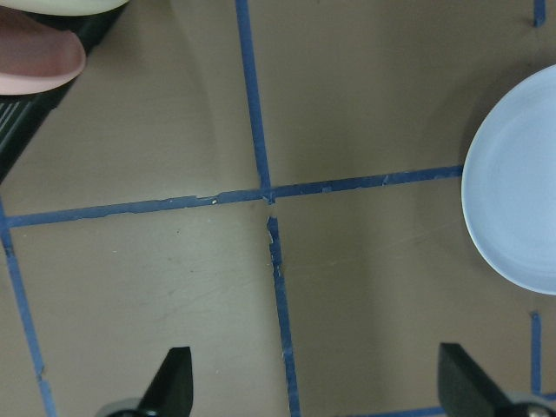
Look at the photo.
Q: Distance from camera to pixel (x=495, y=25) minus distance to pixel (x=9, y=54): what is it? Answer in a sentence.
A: The additional distance from the camera to pixel (x=495, y=25), beyond pixel (x=9, y=54), is 3.7 in.
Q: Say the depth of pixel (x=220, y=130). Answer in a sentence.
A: Measured from the camera, pixel (x=220, y=130) is 13.6 in away.
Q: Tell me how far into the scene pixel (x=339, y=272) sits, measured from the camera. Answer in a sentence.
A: The distance from the camera to pixel (x=339, y=272) comes out to 14.6 in.
